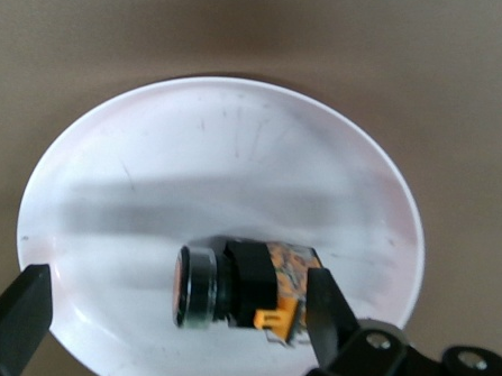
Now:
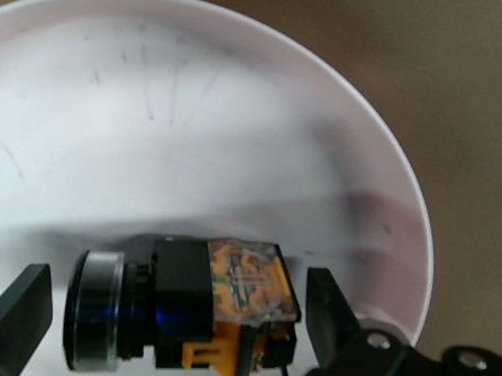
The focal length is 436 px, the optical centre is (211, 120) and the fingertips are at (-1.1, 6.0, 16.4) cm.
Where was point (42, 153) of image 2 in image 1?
[152, 173]
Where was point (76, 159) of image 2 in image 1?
[177, 179]
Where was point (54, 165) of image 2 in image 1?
[159, 182]
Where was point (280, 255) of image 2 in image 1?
[316, 255]
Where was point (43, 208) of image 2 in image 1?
[146, 212]
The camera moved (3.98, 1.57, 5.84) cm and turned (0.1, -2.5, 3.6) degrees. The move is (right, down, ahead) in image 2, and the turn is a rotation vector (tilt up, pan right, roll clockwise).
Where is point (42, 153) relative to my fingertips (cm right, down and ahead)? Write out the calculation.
In image 1: (152, 173)
Lens distortion: small
With the camera's turn undone = (152, 173) rotated by (-0.1, 2.5, -3.6) degrees = (175, 177)
Shift in x = 175 - 42 = 133 px
Pixels from centre = 175 - 211 = -36 px
Depth = (focal length * move right - pixels from centre * move ahead) / shift = (436 * 3.98 - (-36) * 5.84) / 133 = (1735.28 - (-210.24)) / 133 = 1945.52 / 133 = 14.6 cm
Right of the camera = (x - centre x) * depth / focal length = (42 - 211) * 14.6 / 436 = -5.7 cm
Down from the camera = (y - centre y) * depth / focal length = (153 - 120) * 14.6 / 436 = 1.1 cm
Offset = (right, down, depth) - fingertips = (-5.7, 1.1, 14.6) - (-1.1, 6.0, 16.4) = (-4.6, -4.9, -1.8) cm
Would the fingertips close on that exact spot? no
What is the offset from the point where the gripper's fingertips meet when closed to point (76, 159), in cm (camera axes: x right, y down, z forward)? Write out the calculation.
In image 1: (177, 179)
Lens distortion: small
With the camera's turn undone = (177, 179) rotated by (-0.1, 2.5, -3.6) degrees = (200, 181)
Shift in x = 200 - 76 = 124 px
Pixels from centre = 200 - 211 = -11 px
Depth = (focal length * move right - pixels from centre * move ahead) / shift = (436 * 3.98 - (-11) * 5.84) / 124 = (1735.28 - (-64.24)) / 124 = 1799.52 / 124 = 14.5 cm
Right of the camera = (x - centre x) * depth / focal length = (76 - 211) * 14.5 / 436 = -4.5 cm
Down from the camera = (y - centre y) * depth / focal length = (159 - 120) * 14.5 / 436 = 1.3 cm
Offset = (right, down, depth) - fingertips = (-4.5, 1.3, 14.5) - (-1.1, 6.0, 16.4) = (-3.4, -4.7, -1.9) cm
Would the fingertips close on that exact spot? no
